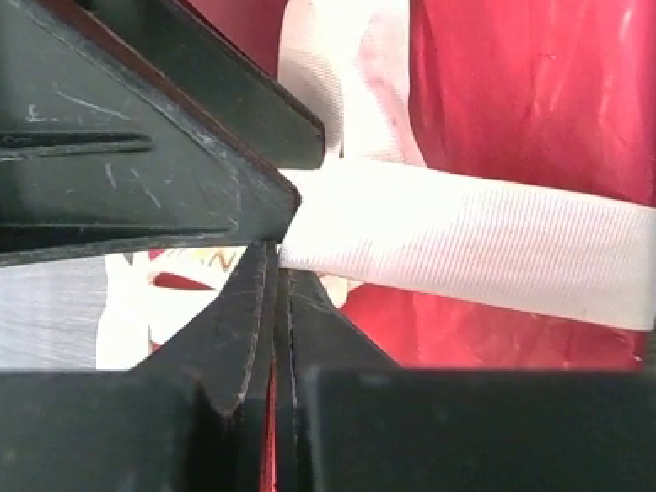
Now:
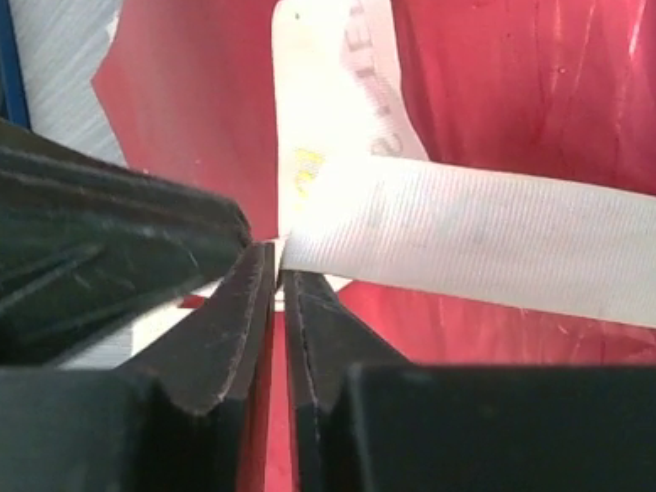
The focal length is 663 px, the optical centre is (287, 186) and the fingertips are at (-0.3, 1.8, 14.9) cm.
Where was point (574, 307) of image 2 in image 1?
[554, 308]
